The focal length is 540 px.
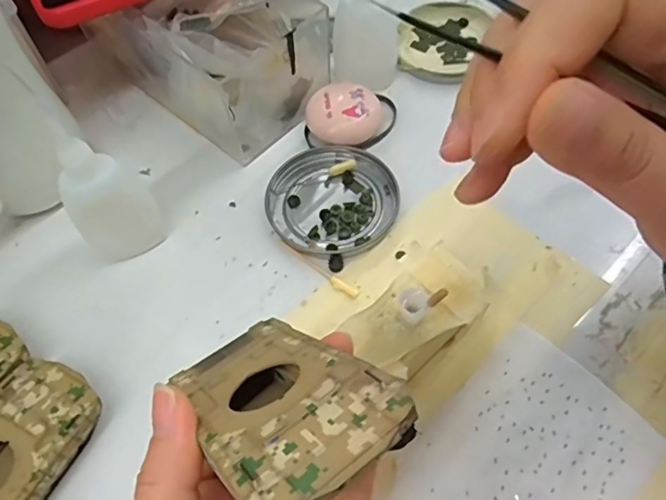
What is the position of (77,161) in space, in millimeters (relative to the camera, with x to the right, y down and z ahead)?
(-125, -43, 263)

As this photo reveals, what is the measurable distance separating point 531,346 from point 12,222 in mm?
319

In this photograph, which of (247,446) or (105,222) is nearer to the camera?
(247,446)

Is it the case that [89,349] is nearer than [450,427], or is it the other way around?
[450,427]

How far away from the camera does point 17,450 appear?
9.58 inches

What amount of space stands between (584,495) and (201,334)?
0.20 m

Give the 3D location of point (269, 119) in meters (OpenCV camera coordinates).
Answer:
(-0.042, -0.086, 0.355)

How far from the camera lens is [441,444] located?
256mm

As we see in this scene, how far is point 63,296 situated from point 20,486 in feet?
0.37

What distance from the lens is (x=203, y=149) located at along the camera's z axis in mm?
361

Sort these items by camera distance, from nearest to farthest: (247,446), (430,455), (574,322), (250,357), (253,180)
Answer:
(247,446)
(250,357)
(430,455)
(574,322)
(253,180)

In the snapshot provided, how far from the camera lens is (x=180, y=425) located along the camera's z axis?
0.519ft

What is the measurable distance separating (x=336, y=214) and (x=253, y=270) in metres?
0.06

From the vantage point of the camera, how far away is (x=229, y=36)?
14.86 inches

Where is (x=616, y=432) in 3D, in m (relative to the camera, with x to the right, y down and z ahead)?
(0.134, 0.086, 0.254)

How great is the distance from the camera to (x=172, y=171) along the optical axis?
13.97 inches

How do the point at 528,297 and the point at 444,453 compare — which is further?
the point at 528,297

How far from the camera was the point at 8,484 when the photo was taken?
0.23 metres

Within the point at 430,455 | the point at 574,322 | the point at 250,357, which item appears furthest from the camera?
the point at 574,322

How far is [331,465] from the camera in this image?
5.07 inches

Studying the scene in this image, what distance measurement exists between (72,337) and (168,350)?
5.7cm

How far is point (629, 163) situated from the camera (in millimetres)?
126

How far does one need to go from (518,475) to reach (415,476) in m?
0.05
